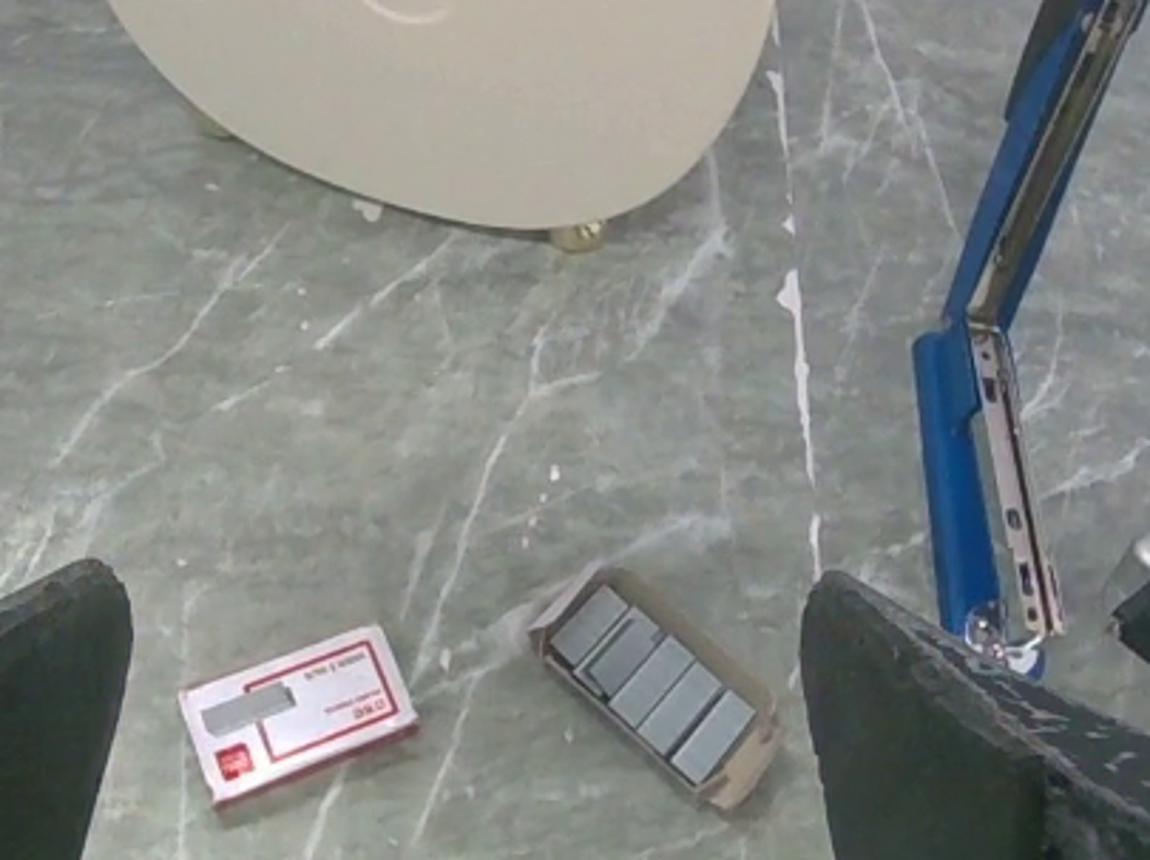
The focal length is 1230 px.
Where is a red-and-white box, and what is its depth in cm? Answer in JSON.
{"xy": [291, 713], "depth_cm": 38.7}
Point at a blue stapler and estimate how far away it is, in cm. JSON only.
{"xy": [995, 577], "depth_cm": 44.5}
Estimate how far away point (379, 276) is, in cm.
48.5
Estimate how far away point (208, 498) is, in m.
0.432
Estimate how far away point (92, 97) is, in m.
0.502
